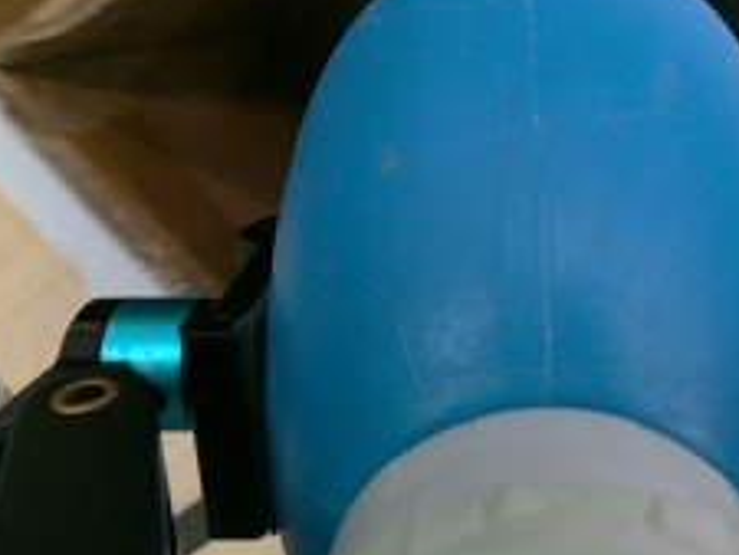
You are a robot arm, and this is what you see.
Q: Report the point-to-point distance between the spot at (622, 425) and the spot at (530, 201).
1. 2 inches 2. 1 inch
A: 2
Q: Which one is closer to the lens, the spot at (231, 523) or the spot at (622, 425), in this image?
1. the spot at (622, 425) 2. the spot at (231, 523)
A: 1
Q: is the spot at (592, 326) closer than 6 inches to the camera
1. Yes 2. No
A: 1
Q: the depth at the spot at (224, 323)?
1. 7 inches 2. 3 inches
A: 2
Q: What distance separates the blue plastic bottle at (540, 261) from the camera?
1. 5 inches 2. 1 inch 3. 3 inches
A: 3
